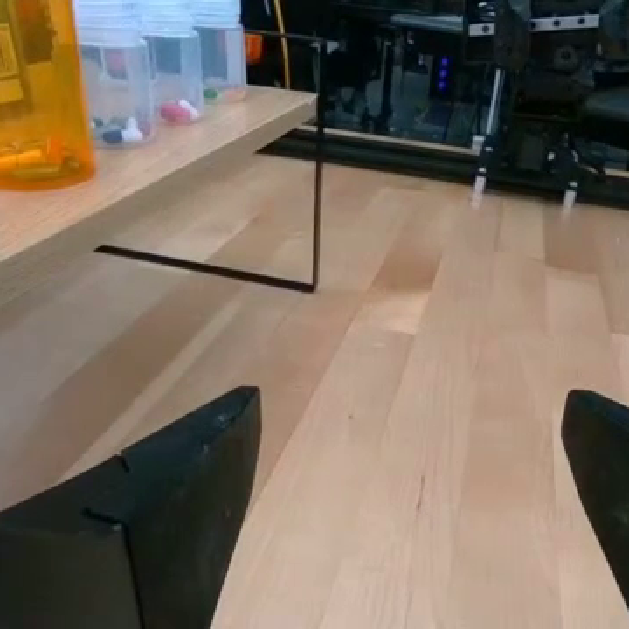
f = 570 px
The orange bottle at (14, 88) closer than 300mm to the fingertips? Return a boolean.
true
